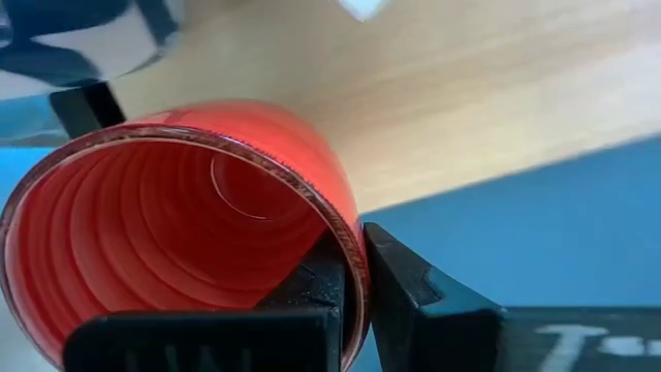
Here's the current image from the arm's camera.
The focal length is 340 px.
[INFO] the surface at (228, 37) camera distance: 17.4 cm
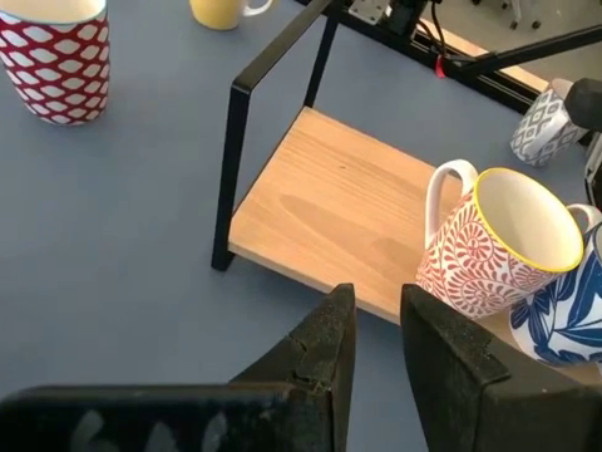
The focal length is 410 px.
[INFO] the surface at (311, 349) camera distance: 6.8 cm
